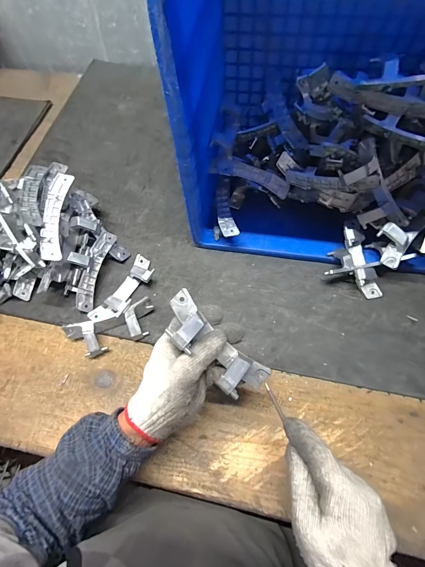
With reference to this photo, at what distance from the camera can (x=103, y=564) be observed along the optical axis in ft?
0.856

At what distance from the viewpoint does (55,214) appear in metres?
0.507

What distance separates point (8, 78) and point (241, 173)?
0.869 metres

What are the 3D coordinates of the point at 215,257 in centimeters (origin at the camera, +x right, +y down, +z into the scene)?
(0.6, -5.1, 59.9)

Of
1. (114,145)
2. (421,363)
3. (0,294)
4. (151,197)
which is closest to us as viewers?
(421,363)

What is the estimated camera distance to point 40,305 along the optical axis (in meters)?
0.559

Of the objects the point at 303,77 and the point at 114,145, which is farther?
the point at 114,145

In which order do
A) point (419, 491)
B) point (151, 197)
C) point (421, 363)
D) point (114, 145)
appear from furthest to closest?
1. point (114, 145)
2. point (151, 197)
3. point (421, 363)
4. point (419, 491)

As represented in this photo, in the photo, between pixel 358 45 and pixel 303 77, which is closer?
pixel 303 77

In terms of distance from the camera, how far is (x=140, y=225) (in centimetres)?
64.1

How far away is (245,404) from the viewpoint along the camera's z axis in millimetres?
471

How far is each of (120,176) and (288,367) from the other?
558 millimetres

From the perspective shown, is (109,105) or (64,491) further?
(109,105)

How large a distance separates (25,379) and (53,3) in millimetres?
955

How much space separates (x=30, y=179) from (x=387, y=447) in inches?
28.32

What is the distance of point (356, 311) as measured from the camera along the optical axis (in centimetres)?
53.6

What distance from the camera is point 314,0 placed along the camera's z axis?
46.3 cm

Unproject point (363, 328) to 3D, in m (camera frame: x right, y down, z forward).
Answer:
(0.264, 0.079, 0.521)

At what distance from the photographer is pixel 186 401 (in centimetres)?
33.0

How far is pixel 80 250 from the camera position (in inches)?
22.48

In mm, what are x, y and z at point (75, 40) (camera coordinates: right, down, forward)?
(-398, -704, 868)

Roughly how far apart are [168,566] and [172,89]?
1.586 ft

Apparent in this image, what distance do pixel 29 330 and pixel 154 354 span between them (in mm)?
327
